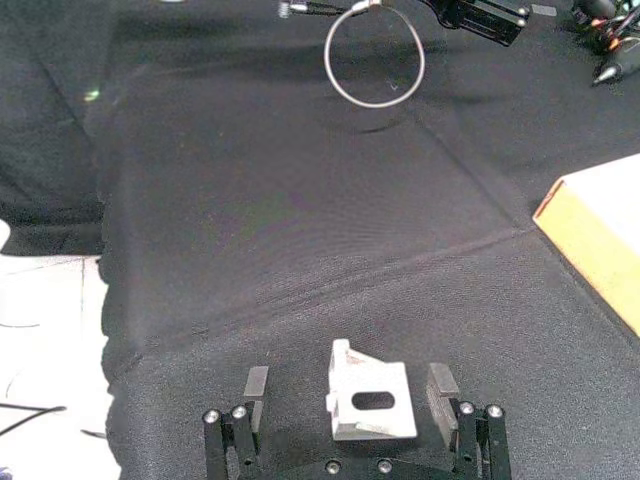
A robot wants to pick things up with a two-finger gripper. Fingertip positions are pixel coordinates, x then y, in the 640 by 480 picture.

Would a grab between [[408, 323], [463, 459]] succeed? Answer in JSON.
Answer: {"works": false, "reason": "misses"}

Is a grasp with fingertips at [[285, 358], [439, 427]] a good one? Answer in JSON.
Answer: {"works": true}

